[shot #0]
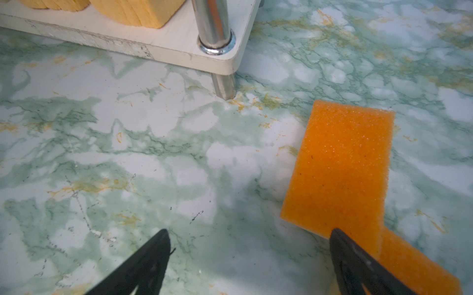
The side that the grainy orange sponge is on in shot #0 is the right.
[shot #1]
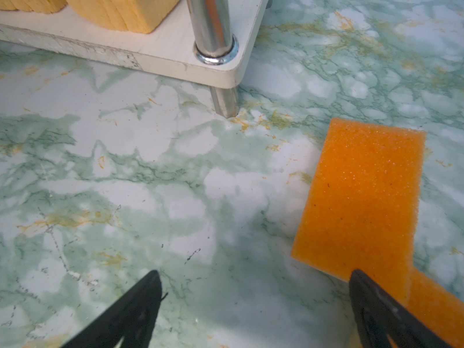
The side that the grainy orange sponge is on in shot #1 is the right.
